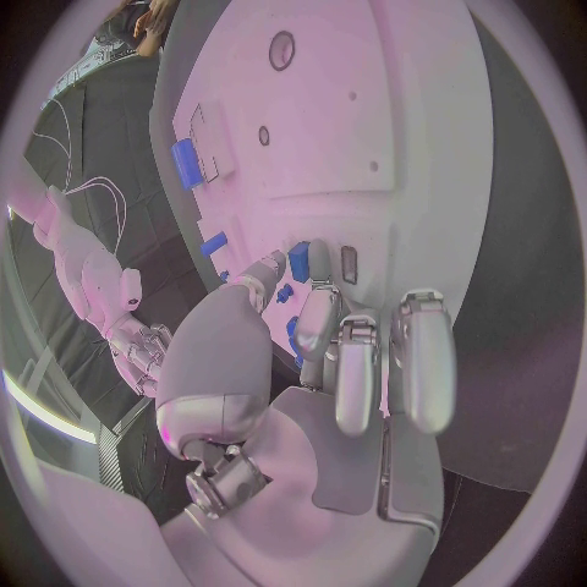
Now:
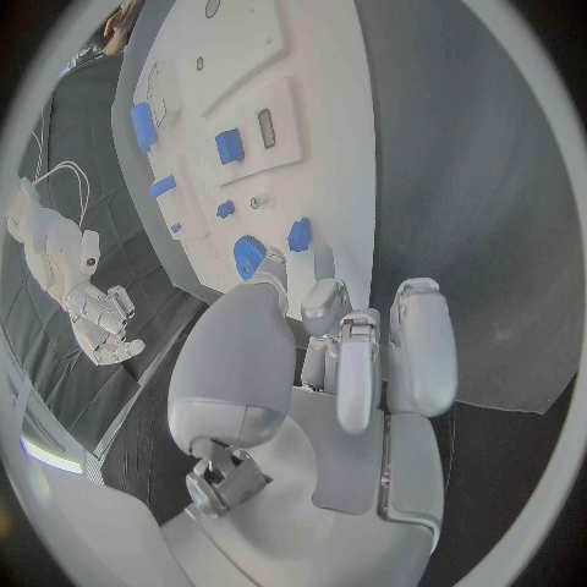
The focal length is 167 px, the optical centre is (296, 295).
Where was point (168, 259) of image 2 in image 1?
[207, 276]
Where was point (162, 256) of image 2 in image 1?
[200, 270]
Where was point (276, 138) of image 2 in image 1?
[359, 280]
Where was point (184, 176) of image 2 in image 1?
[237, 236]
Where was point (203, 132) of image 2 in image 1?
[265, 213]
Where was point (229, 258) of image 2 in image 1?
[279, 319]
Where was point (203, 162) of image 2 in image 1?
[263, 239]
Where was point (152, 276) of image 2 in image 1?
[186, 276]
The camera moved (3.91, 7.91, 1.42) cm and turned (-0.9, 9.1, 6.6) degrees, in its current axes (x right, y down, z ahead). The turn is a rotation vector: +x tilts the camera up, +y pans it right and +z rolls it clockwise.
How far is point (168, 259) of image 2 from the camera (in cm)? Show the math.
Match in image 1: (207, 276)
Lens distortion: too large to triangulate
Estimated depth ≈ 47.5 cm
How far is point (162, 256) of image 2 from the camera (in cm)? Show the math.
Match in image 1: (200, 270)
Lens distortion: too large to triangulate
Estimated depth ≈ 50.5 cm
